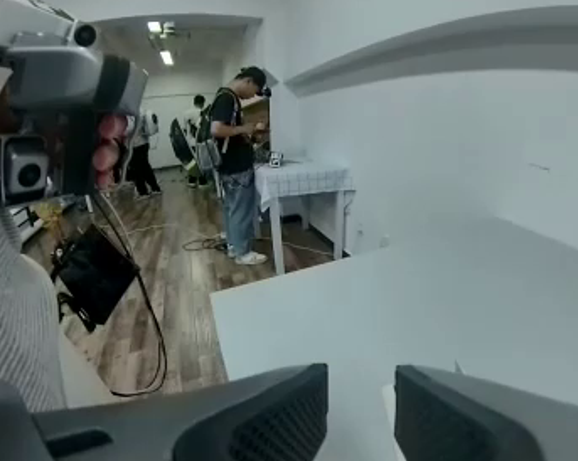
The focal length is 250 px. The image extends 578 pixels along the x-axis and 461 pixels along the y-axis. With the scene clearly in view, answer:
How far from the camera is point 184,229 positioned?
284.9 cm

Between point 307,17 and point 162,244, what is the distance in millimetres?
2355

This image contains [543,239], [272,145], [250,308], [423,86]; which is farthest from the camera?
[272,145]

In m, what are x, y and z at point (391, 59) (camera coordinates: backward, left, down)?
(-1.120, -0.486, -0.911)

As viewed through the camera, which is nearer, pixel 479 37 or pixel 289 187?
pixel 479 37

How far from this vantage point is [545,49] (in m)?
0.448

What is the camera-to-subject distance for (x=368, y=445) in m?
0.203

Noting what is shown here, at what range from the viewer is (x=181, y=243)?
253.9 cm

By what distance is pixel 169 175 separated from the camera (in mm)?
4977

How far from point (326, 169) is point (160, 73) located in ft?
16.139

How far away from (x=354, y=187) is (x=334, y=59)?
0.839 meters

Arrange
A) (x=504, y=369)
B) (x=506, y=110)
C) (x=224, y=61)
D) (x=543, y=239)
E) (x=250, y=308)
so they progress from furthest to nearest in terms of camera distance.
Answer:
(x=224, y=61) → (x=506, y=110) → (x=543, y=239) → (x=250, y=308) → (x=504, y=369)

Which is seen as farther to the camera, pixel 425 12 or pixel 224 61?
pixel 224 61

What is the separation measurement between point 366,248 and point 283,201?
3.877 feet

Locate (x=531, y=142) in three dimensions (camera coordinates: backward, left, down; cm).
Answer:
(-58.1, -78.6, -32.2)

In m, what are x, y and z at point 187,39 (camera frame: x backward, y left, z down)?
(-4.192, 2.036, -3.484)

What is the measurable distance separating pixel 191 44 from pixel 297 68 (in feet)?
13.468

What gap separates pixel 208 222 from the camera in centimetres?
297.9

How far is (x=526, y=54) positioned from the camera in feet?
1.686

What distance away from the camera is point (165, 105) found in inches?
193.00

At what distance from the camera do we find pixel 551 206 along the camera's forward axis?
0.547m

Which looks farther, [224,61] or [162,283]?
[224,61]

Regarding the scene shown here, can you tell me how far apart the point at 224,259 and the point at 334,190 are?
1074 mm
